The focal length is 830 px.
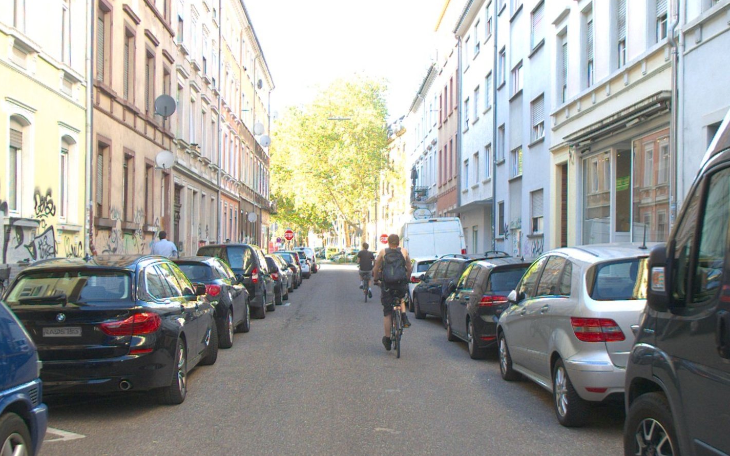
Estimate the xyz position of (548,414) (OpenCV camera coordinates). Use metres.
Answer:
(1.81, 1.75, 8.13)

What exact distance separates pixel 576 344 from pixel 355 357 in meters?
5.04

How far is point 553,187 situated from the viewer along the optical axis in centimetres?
2317

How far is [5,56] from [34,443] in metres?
11.7

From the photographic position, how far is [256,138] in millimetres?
59589

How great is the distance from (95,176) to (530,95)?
13453mm

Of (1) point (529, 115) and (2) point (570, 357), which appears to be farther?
(1) point (529, 115)

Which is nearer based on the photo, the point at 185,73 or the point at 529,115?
the point at 529,115

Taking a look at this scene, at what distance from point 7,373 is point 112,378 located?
3.13 metres

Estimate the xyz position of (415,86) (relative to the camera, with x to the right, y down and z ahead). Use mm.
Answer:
(4087, -10951, 67679)

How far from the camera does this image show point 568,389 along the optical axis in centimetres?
773

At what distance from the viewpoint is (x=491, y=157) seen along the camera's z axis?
33.3 m

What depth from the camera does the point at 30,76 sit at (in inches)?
621

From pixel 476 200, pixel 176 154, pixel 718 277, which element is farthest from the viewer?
pixel 476 200

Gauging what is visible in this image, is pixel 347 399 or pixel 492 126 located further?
pixel 492 126

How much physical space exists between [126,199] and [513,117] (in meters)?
13.3

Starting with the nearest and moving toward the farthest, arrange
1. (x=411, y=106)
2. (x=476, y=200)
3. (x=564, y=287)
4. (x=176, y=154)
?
1. (x=564, y=287)
2. (x=176, y=154)
3. (x=476, y=200)
4. (x=411, y=106)

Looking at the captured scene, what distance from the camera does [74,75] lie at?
18.1m

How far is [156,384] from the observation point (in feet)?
25.4

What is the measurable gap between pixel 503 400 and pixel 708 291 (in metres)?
4.61

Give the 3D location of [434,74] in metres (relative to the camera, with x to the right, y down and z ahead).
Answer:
(4.25, -9.00, 51.24)

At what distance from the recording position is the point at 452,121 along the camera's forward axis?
43.6 metres

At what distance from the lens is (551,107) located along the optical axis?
23400 mm
